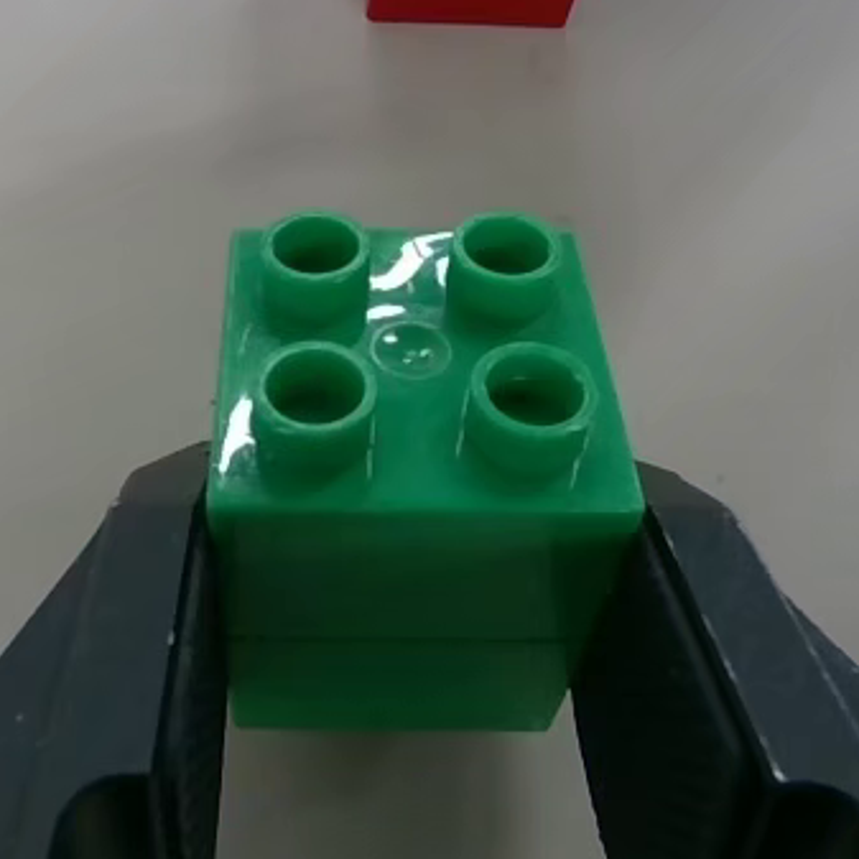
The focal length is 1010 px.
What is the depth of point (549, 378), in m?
0.079
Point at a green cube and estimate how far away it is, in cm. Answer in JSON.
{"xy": [426, 480], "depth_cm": 7.7}
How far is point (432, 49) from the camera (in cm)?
17.1
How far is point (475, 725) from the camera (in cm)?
9.6
